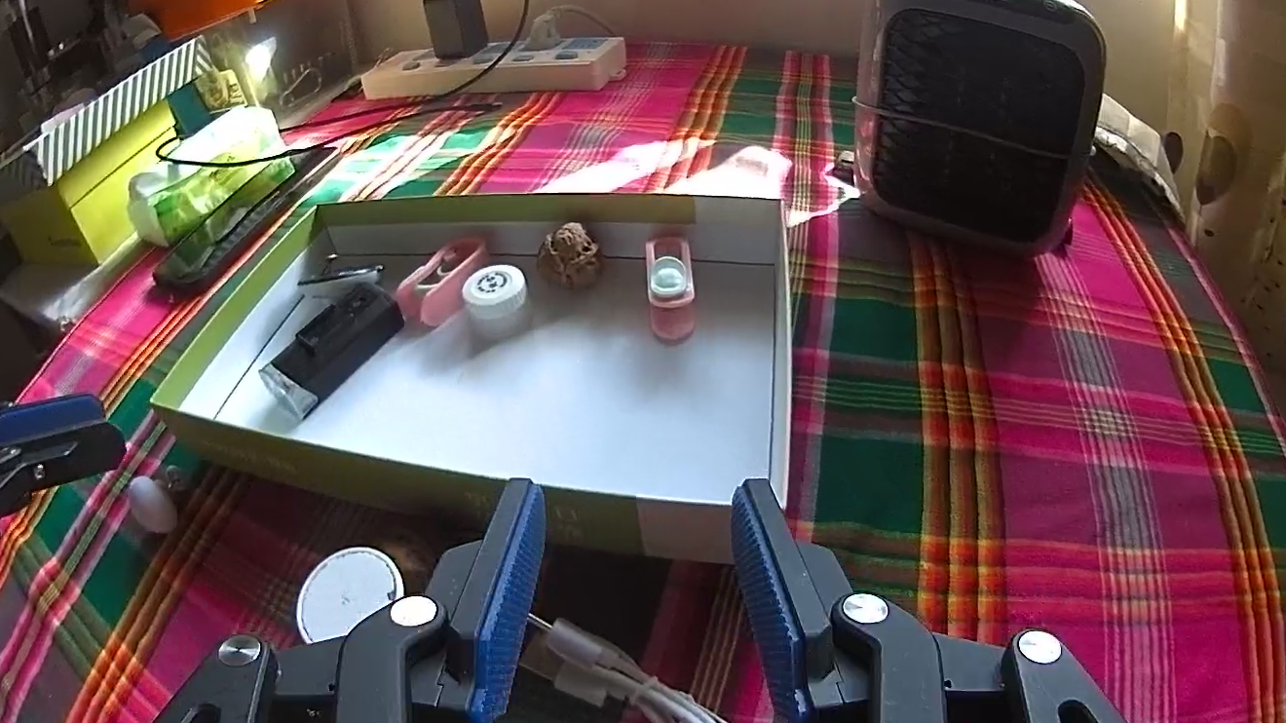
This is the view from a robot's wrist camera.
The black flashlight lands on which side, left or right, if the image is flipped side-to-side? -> right
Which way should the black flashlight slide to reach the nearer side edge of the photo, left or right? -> left
